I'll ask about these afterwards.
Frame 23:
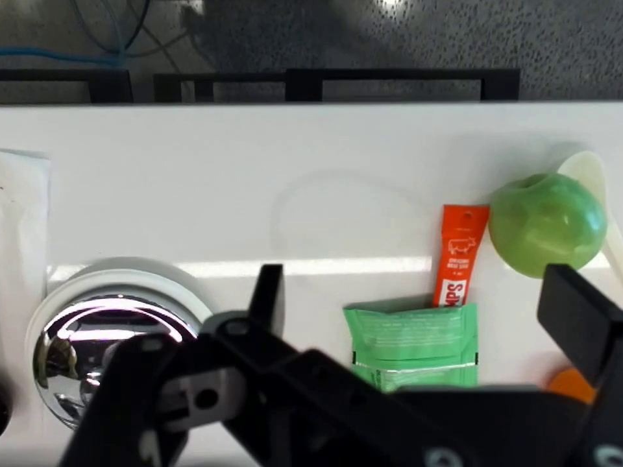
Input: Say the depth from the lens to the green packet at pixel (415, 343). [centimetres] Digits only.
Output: 35.3
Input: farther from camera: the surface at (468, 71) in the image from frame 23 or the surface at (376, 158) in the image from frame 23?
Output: surface at (468, 71) in the image from frame 23
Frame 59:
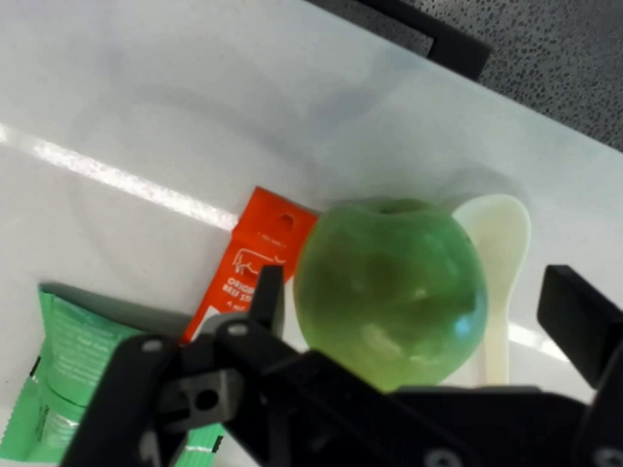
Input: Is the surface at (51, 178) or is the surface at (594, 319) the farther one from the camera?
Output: surface at (51, 178)
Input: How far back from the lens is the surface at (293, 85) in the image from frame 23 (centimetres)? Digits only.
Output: 42.4
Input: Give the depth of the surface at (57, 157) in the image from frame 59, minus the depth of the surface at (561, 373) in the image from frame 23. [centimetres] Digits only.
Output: -19.9
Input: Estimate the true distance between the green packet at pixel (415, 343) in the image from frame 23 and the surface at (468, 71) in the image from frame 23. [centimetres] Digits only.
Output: 25.6
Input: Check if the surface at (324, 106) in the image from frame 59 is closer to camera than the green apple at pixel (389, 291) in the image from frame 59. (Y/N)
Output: N
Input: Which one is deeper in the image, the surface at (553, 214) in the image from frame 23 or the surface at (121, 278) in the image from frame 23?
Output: surface at (121, 278) in the image from frame 23
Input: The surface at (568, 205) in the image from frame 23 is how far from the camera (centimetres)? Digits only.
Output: 29.0
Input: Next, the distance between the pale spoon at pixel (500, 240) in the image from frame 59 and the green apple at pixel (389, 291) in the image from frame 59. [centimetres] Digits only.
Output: 7.7
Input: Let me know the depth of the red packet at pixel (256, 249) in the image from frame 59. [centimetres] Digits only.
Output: 19.8
